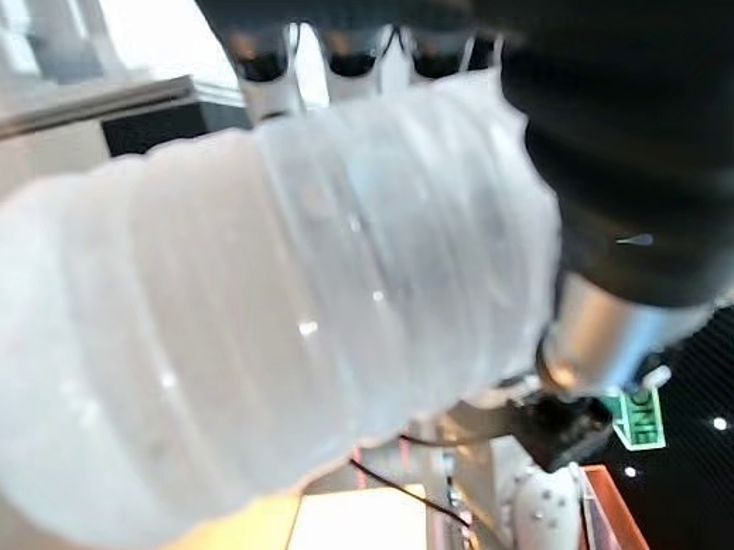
How far from the camera would you say the spot at <357, 167> is, in millimeters? Tell me briefly.
It's roughly 93 mm from the lens.
How far from the camera would you say the spot at <268, 372> is, in millimeters? Tell me briefly.
It's roughly 87 mm from the lens.
How far from the camera would you say the spot at <342, 105> is, in millimeters? Tell me briefly.
It's roughly 103 mm from the lens.
How far from the camera would you say the spot at <27, 280> is, in millimeters? Tell me briefly.
It's roughly 87 mm from the lens.
